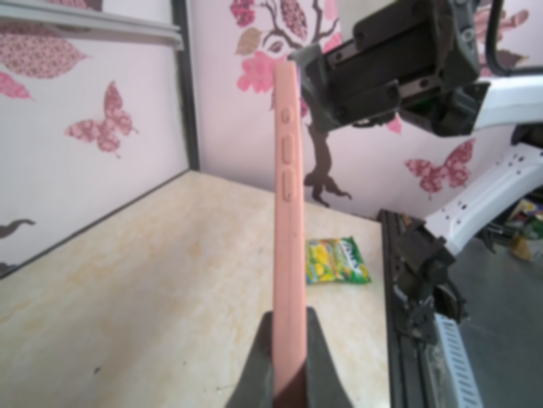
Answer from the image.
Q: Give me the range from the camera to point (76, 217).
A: About 602 mm from the camera.
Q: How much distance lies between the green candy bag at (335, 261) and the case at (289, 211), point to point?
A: About 464 mm.
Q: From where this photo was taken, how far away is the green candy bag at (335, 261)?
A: Maybe 507 mm.
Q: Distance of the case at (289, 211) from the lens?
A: That's 79 mm.
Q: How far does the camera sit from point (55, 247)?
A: Point (55, 247) sits about 558 mm away.
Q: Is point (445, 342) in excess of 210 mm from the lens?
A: Yes.
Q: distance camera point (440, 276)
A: Maybe 397 mm.
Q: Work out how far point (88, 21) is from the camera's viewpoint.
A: The camera is 497 mm from point (88, 21).
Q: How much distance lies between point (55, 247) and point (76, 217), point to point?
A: I get 76 mm.
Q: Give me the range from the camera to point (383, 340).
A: It's 400 mm away.
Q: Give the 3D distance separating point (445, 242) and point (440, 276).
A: approx 66 mm
